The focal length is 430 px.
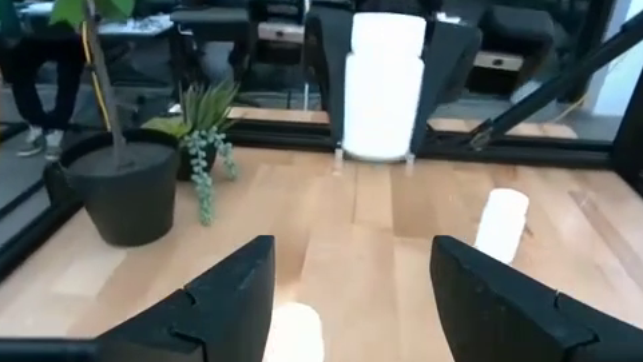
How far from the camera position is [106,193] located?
15.79 inches

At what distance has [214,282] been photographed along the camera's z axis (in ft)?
0.25

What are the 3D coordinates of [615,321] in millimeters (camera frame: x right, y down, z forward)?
(44, 21, 66)

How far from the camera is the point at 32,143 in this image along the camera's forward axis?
2400mm

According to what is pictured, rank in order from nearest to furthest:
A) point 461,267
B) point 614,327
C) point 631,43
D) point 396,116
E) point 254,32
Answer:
point 614,327
point 461,267
point 396,116
point 254,32
point 631,43

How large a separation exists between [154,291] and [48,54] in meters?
2.50

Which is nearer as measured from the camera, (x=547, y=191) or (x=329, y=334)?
(x=329, y=334)

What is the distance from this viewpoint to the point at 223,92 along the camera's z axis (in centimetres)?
57.2

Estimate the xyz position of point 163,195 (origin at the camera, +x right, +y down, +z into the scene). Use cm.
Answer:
(-16.5, 1.5, 44.3)

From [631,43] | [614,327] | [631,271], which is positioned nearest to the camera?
[614,327]

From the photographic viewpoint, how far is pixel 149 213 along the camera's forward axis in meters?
0.44

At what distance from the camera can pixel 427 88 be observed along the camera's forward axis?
0.24m

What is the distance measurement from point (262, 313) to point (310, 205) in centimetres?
44.3

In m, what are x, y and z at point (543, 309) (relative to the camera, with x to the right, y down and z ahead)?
(0.035, 0.020, 0.069)

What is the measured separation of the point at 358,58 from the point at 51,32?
2021 mm

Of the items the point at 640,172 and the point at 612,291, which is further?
the point at 640,172

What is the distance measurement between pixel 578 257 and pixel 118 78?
9.568 ft

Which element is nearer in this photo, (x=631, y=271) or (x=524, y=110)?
(x=631, y=271)

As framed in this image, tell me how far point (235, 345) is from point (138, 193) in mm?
379

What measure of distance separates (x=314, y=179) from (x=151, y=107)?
8.439ft

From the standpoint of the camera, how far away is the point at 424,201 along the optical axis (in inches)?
21.73

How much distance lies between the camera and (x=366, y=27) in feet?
0.69

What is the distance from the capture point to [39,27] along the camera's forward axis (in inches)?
70.15
